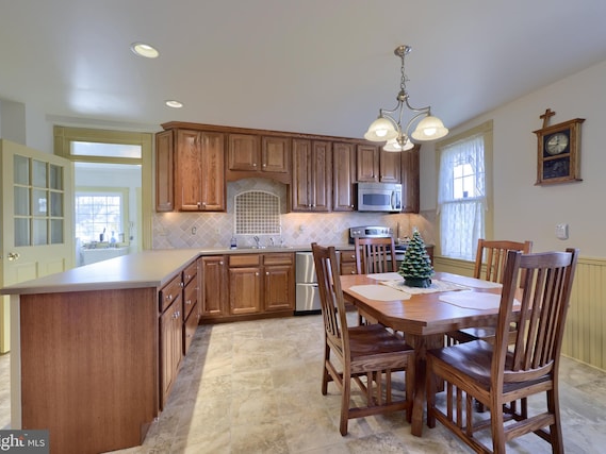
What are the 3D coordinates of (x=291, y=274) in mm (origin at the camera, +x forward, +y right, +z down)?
(3669, -137, 605)

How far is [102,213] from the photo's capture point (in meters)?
6.35

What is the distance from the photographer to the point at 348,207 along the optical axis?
4.15m

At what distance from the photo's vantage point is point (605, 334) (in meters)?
2.17

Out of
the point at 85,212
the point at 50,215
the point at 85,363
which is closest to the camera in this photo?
the point at 85,363

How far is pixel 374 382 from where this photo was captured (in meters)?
2.15

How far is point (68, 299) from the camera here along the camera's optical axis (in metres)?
1.53

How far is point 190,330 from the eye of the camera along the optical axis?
8.51 feet

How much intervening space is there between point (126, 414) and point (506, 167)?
3.78m

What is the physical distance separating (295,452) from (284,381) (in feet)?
2.27

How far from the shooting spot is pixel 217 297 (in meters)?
3.44

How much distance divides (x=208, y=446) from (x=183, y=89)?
8.97 ft

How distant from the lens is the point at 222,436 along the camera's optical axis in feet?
5.35

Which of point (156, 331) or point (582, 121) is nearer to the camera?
point (156, 331)

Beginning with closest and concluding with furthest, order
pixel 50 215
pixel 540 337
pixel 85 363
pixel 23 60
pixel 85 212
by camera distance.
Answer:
pixel 540 337, pixel 85 363, pixel 23 60, pixel 50 215, pixel 85 212

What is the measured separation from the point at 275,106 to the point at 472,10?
6.24ft

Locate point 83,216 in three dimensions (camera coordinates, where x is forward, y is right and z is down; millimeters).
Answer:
(6288, -4553, -219)

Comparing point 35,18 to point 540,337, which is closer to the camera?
point 540,337

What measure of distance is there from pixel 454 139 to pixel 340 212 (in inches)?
69.9

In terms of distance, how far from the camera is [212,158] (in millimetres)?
3670

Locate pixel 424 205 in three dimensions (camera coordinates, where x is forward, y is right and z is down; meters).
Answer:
(4.32, 1.85, -0.32)

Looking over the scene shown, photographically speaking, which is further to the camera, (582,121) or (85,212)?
(85,212)

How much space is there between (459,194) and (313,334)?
8.35 feet
